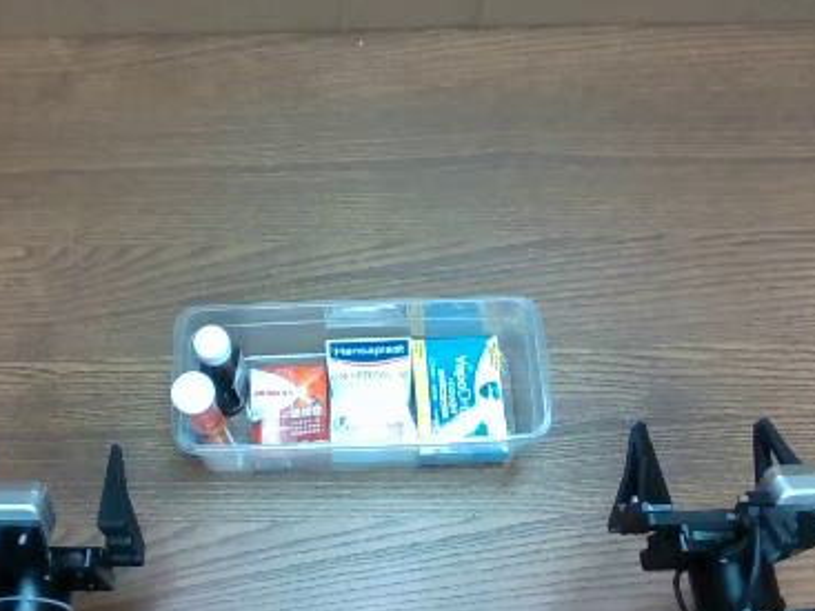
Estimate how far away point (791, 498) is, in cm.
72.1
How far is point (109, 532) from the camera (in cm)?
70.3
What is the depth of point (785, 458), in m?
0.726
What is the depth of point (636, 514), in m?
0.693
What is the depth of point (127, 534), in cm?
70.6
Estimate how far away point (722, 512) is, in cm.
68.8
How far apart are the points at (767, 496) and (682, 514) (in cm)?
10.9
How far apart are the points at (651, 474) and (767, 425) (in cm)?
11.2
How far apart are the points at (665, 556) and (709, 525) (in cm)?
3.7
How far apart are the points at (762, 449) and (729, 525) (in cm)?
9.7
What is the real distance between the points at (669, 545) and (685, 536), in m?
0.015
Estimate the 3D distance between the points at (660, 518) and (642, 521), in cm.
1.2
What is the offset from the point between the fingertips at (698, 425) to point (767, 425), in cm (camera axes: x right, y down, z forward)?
4.9, 0.0, -0.4
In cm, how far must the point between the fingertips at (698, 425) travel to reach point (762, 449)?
5.2
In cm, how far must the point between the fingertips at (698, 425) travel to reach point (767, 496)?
7.4
